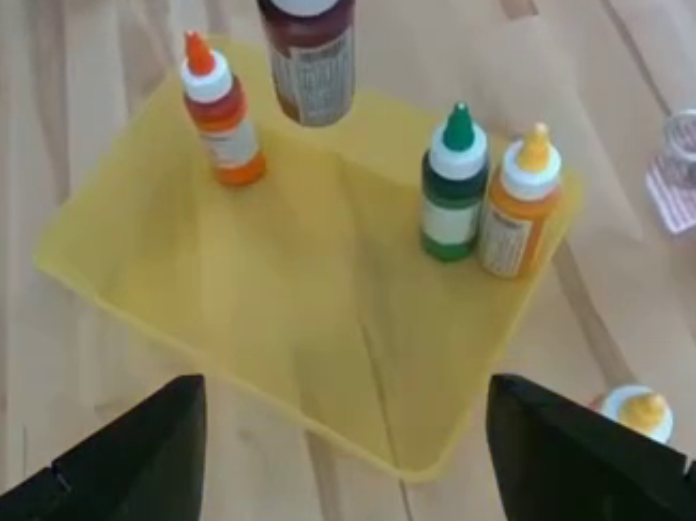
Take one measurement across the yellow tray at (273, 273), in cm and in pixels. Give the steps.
Physical span ≈ 25.6 cm
Opposite edges: (123, 134), (506, 336)
Span in the image = √((506 - 123)² + (336 - 134)²) = 433 px
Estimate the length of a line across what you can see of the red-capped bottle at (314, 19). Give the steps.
Physical span ≈ 3.0 cm
Opposite edges: (264, 19), (352, 19)
Span in the image = 352 - 264 = 88 px
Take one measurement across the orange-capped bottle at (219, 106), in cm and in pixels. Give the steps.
Physical span ≈ 3.3 cm
Opposite edges: (193, 118), (245, 96)
Span in the image = √((245 - 193)² + (118 - 96)²) = 56 px
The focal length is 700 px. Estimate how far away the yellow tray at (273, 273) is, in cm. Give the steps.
Depth = focal length · physical span / span in the image = 700 · 25.6 / 433 = 41.4 cm
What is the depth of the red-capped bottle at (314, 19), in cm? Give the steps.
Depth = focal length · physical span / span in the image = 700 · 3.0 / 88 = 23.9 cm
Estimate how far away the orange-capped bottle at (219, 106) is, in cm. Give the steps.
Depth = focal length · physical span / span in the image = 700 · 3.3 / 56 = 41.2 cm
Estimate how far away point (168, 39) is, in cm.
53.7
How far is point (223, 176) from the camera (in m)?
0.456
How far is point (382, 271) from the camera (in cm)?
42.7
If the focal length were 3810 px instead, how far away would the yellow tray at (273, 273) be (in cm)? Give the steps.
Depth = focal length · physical span / span in the image = 3810 · 25.6 / 433 = 225.3 cm
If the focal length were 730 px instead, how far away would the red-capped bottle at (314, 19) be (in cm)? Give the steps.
Depth = focal length · physical span / span in the image = 730 · 3.0 / 88 = 24.9 cm
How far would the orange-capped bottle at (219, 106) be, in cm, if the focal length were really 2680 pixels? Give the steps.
Depth = focal length · physical span / span in the image = 2680 · 3.3 / 56 = 157.9 cm
